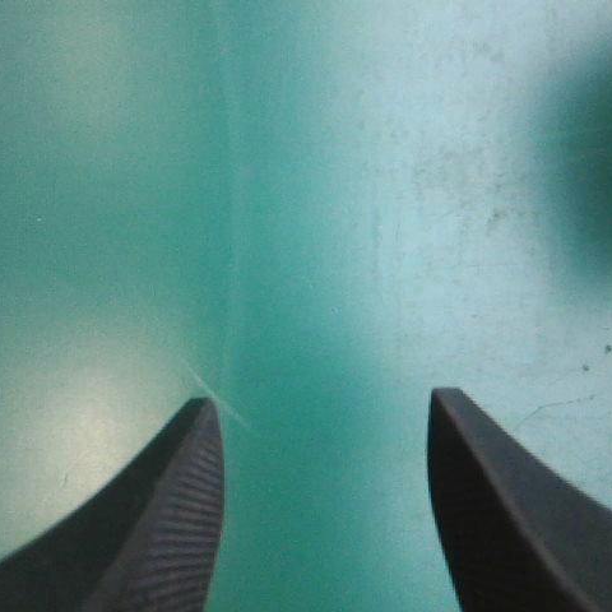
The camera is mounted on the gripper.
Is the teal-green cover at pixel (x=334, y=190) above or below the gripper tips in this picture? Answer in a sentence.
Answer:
The teal-green cover at pixel (x=334, y=190) appears above the gripper tips in the picture.
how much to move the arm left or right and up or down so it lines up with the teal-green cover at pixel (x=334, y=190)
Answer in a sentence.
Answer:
In the plane normal to the approach direction, the tool must move to align with the teal-green cover at pixel (x=334, y=190) by 0.9 cm to the right and 0.2 cm up.
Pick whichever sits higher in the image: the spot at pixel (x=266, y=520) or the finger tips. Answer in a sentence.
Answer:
The finger tips are higher in the image.
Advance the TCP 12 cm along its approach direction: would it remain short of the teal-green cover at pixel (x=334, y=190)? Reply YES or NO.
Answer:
YES
